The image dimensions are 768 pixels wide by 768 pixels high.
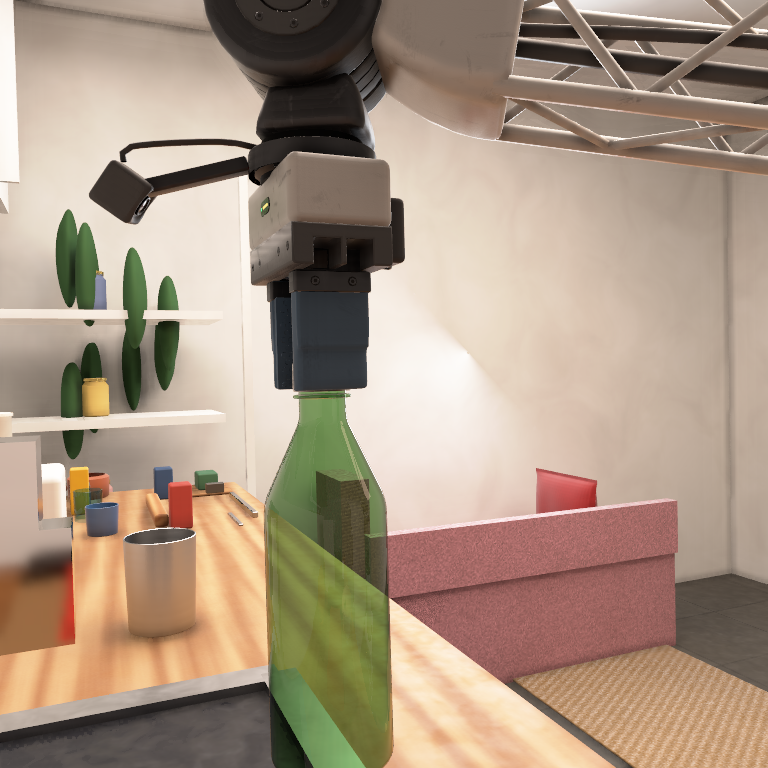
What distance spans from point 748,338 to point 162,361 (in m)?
3.206

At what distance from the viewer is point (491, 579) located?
108.06 inches

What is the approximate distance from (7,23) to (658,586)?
3.220m

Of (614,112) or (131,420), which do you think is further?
(614,112)

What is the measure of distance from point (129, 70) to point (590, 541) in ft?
8.842

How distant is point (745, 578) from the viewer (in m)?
4.070

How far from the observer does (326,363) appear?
0.364 m

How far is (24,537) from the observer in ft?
1.541

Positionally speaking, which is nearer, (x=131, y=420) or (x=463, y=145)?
(x=131, y=420)

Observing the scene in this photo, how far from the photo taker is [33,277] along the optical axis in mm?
2737

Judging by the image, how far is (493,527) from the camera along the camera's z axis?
2745 mm

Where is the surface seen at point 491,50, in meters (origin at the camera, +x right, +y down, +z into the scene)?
(0.051, -0.158, 0.335)

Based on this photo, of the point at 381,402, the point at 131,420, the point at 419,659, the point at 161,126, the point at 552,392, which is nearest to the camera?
the point at 419,659

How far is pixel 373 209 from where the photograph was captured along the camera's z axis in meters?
0.350

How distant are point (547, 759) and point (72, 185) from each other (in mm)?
2782

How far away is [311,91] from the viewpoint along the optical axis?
35.4cm

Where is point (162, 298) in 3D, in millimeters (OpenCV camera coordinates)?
(-805, -311, 2567)

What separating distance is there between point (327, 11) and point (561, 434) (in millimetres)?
3522

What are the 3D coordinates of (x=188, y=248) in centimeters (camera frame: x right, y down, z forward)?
(-81.9, -56.8, 295.9)

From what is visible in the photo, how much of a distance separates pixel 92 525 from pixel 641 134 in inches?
138.65

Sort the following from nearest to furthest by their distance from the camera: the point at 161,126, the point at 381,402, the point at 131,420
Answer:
1. the point at 131,420
2. the point at 161,126
3. the point at 381,402

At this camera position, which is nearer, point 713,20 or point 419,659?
point 419,659

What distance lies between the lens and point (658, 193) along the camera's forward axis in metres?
3.928
